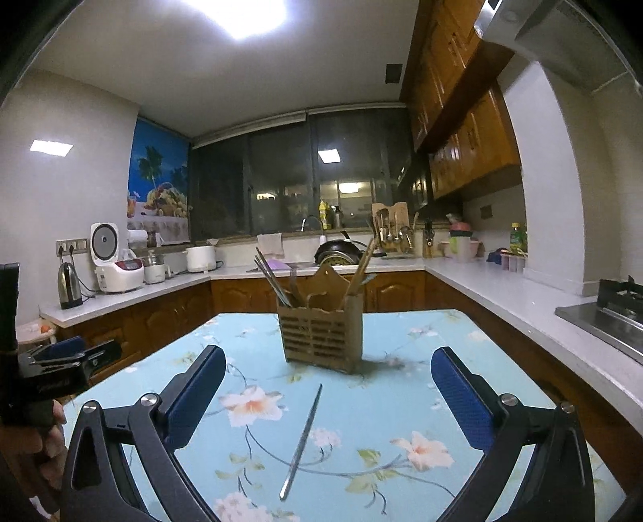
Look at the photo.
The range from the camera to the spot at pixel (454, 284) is 0.80 m.
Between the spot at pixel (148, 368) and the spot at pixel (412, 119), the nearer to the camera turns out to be the spot at pixel (148, 368).
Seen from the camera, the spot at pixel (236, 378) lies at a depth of 0.38 m.
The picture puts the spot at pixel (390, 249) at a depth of 1.70 m.
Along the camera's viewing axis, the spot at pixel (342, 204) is 2.04 m out.
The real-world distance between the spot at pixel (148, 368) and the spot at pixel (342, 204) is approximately 1.90 m.
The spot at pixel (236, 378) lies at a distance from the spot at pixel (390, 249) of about 1.49 m.
